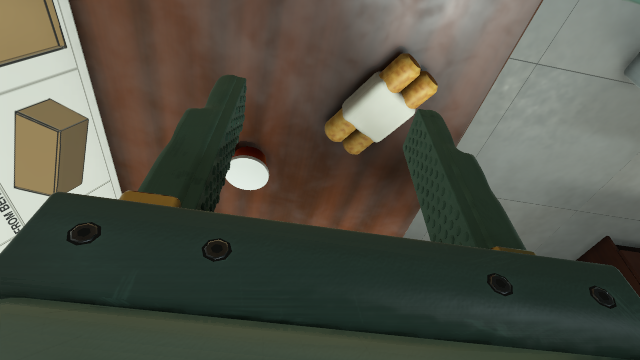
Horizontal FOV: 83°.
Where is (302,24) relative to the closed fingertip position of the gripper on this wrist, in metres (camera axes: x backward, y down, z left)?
(-0.137, -0.096, 0.018)

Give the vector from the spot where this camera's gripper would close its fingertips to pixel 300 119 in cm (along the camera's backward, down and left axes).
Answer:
(-20.0, -3.1, 2.3)

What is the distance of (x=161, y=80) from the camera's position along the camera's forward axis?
0.324 meters

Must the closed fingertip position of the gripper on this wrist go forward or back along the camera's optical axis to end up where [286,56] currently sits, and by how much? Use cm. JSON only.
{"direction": "forward", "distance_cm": 15.6}

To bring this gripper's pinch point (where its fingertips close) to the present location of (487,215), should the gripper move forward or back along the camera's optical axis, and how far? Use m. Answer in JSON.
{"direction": "back", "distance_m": 0.050}

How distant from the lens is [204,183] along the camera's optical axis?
9.1cm

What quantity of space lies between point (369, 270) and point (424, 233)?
5.873 ft

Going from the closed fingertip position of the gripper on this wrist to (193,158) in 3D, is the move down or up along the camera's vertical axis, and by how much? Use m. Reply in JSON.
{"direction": "down", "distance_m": 0.021}

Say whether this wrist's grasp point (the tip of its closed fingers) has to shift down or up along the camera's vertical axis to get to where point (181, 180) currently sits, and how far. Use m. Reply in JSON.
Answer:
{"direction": "down", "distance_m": 0.027}

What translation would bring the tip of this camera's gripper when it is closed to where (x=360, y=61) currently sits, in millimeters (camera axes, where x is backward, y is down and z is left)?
(-158, -74, -30)

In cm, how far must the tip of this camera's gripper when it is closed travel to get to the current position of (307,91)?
18.7

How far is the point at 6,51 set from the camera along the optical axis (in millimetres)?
255

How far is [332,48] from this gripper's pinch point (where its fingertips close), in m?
0.171

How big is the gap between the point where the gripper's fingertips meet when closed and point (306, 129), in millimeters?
210

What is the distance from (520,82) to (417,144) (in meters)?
1.259

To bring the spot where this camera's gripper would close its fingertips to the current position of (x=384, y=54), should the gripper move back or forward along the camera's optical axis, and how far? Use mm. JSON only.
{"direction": "forward", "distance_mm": 153}

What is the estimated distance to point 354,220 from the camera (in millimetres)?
455

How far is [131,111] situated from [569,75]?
4.316 ft

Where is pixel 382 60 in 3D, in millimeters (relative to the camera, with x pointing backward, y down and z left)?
(-307, -101, -53)

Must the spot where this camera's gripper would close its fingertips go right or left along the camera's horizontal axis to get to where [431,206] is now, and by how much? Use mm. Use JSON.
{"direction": "right", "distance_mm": 33}
